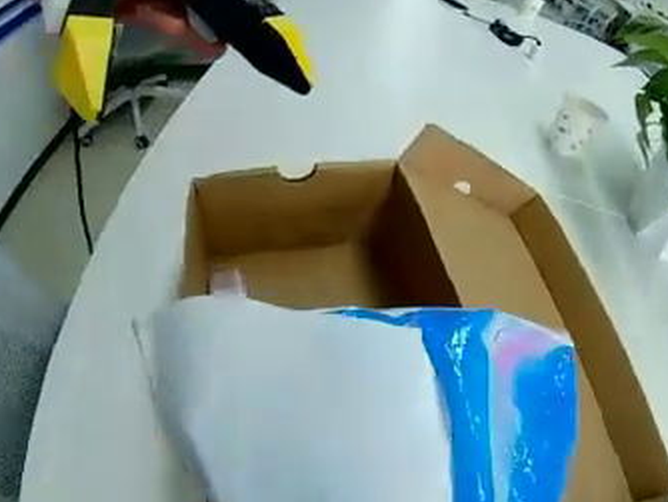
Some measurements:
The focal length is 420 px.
Quick one: the spot at pixel (611, 131) or the spot at pixel (581, 315), which is farther out from the camera?
The spot at pixel (611, 131).
From this vantage point, how far off is the spot at pixel (337, 417)?
2.7 inches.
I'm checking: the spot at pixel (523, 61) further than 40 inches from the camera?
No.
Estimate depth: the spot at pixel (441, 61).
27.8 inches.
At what distance from the camera does the spot at pixel (251, 147) appear?
18.3 inches.
